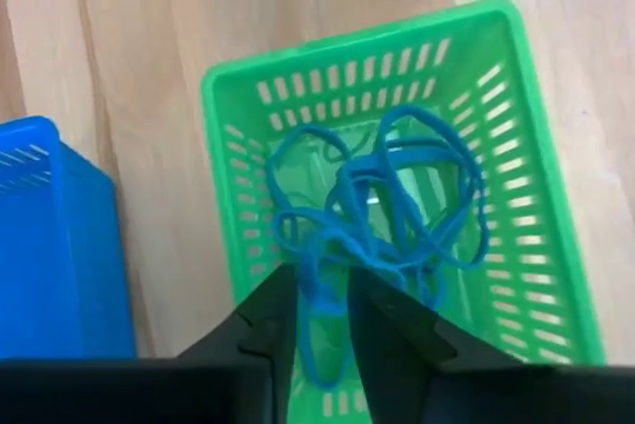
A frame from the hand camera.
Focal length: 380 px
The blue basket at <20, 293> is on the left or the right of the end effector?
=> Looks like left.
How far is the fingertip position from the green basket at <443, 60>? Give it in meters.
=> 0.101 m from the fingertips.
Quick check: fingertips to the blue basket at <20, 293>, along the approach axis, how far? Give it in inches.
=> I'd say 3.1 in.
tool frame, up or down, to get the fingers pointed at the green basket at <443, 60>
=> The gripper should go up.
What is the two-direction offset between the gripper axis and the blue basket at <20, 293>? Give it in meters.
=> Move the gripper 0.155 m to the left and 0.056 m down.
